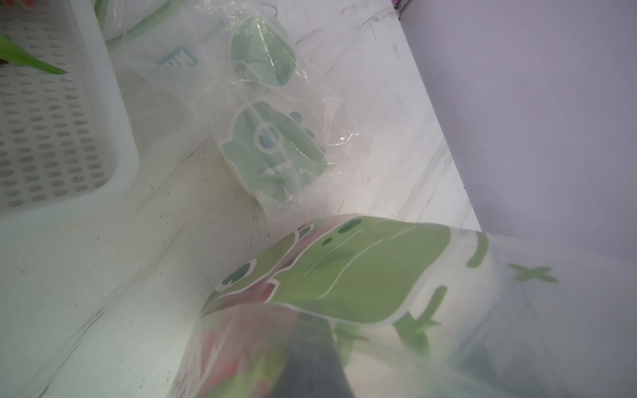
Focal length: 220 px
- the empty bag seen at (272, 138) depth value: 342 mm
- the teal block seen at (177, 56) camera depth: 304 mm
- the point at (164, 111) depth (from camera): 285 mm
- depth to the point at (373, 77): 463 mm
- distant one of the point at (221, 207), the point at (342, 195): The point at (342, 195)
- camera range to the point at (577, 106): 391 mm
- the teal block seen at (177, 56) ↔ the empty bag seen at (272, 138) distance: 159 mm
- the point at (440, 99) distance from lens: 575 mm
